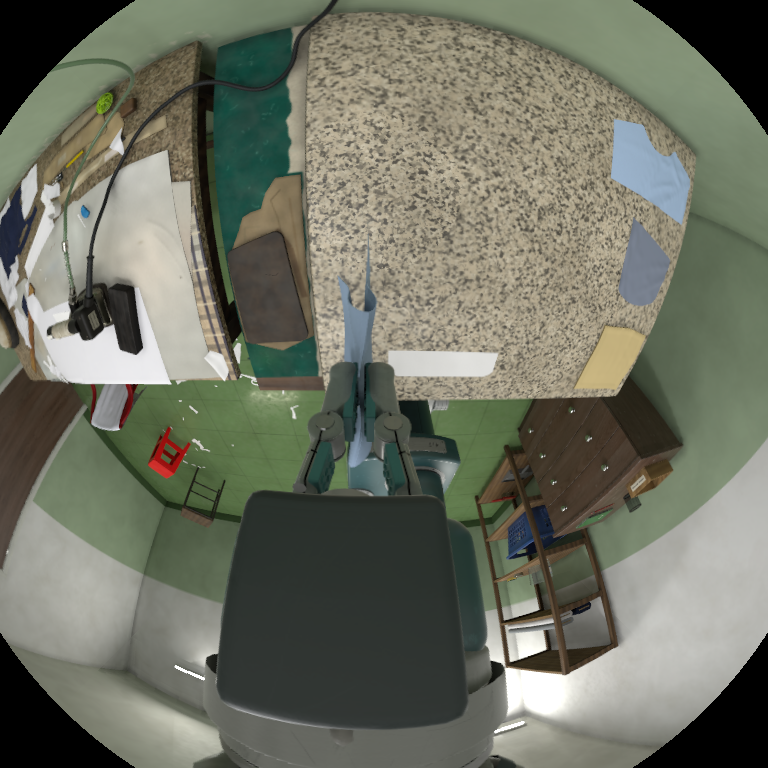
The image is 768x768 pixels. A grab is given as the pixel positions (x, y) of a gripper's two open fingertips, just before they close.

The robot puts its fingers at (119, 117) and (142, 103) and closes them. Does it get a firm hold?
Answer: Yes

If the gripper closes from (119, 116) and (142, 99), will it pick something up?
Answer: Yes

